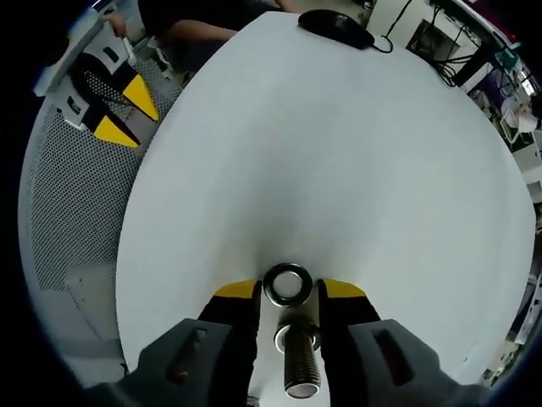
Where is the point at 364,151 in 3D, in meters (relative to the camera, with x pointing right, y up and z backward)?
(0.070, 0.043, -0.136)

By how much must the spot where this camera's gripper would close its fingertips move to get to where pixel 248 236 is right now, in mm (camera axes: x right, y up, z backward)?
(-36, 31, -1)

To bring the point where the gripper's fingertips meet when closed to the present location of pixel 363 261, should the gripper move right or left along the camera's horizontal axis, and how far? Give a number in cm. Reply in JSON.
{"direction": "right", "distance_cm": 5.2}

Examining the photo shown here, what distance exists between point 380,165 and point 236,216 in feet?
0.41

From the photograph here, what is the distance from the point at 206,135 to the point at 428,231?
0.22 m

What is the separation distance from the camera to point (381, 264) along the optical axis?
0.401 ft

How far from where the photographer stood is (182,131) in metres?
0.14

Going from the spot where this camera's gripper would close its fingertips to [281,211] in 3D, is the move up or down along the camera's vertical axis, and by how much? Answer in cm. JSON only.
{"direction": "up", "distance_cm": 4.9}

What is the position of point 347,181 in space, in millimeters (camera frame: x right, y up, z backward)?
(51, 16, -133)

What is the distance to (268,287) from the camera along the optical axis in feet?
0.40

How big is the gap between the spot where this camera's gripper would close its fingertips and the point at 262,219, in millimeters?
50

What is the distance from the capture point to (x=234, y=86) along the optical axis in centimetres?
15.1

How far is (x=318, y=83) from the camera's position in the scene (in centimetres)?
14.8

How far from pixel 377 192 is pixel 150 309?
242 millimetres

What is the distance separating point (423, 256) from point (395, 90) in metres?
0.18

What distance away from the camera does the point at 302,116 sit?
0.14 m

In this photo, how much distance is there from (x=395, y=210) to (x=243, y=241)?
0.12 meters

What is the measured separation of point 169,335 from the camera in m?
0.04

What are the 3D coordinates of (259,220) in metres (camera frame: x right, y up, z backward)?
(-0.017, -0.013, -0.130)

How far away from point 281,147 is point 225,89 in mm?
93

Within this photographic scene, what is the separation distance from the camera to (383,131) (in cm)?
13.9

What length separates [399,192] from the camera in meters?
0.13

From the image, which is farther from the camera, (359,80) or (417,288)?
(359,80)
